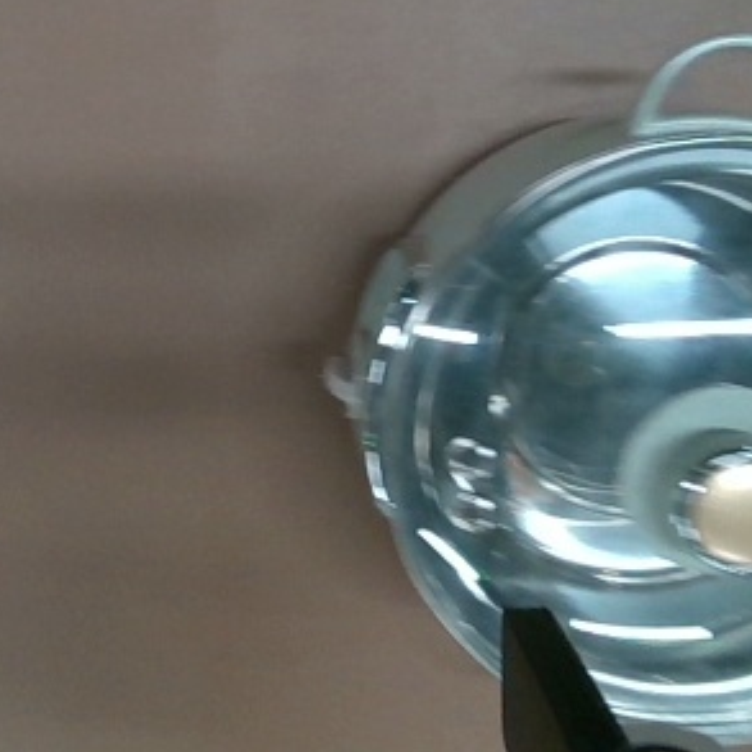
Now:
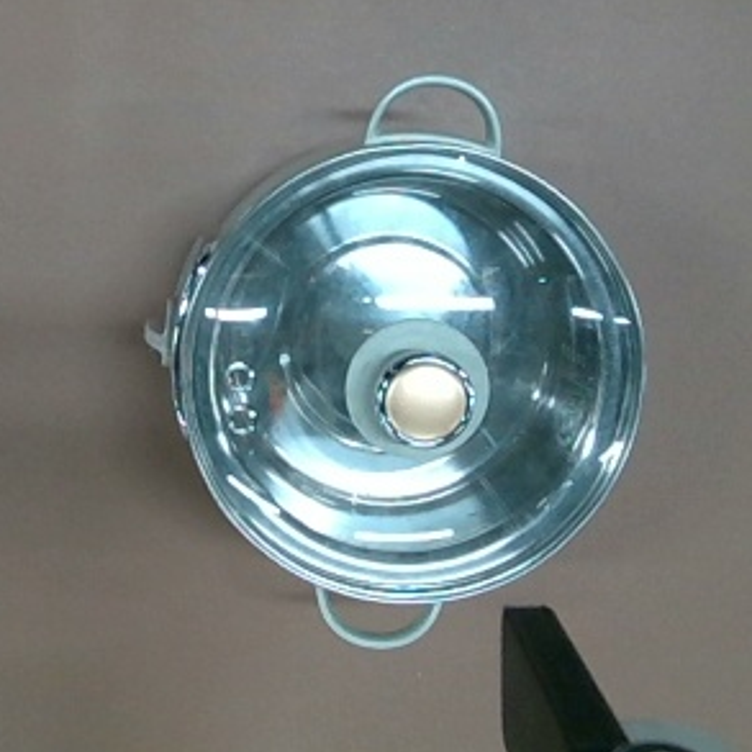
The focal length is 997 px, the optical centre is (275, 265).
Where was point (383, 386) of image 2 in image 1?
[684, 486]
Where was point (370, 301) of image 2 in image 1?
[611, 325]
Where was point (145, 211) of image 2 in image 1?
[312, 206]
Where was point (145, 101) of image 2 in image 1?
[311, 65]
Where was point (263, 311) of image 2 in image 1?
[473, 341]
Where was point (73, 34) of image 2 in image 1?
out of view
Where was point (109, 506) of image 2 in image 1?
[270, 563]
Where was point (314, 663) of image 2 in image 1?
hidden
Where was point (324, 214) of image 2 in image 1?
[558, 217]
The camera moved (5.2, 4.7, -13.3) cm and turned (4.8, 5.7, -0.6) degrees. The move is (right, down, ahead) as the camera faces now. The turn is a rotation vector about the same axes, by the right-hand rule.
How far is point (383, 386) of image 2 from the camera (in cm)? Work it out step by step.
In image 1: (684, 486)
Lens distortion: small
Without the rotation = (684, 486) rotated by (-4.8, -5.7, 0.6) degrees = (577, 570)
Shift in x = 577 − 383 = 194 px
Pixels from centre = 577 − 275 = 302 px
Depth = (focal length × move right − pixels from centre × move ahead) / shift = (997 × 5.2 − 302 × (-13.3)) / 194 = (5184.4 − (-4016.6)) / 194 = 9201 / 194 = 47.4 cm
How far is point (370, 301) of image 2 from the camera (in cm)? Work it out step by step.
In image 1: (611, 325)
Lens distortion: small
Without the rotation = (611, 325) rotated by (-4.8, -5.7, 0.6) degrees = (505, 410)
Shift in x = 505 − 370 = 135 px
Pixels from centre = 505 − 275 = 230 px
Depth = (focal length × move right − pixels from centre × move ahead) / shift = (997 × 5.2 − 230 × (-13.3)) / 135 = (5184.4 − (-3059)) / 135 = 8243.4 / 135 = 61.1 cm
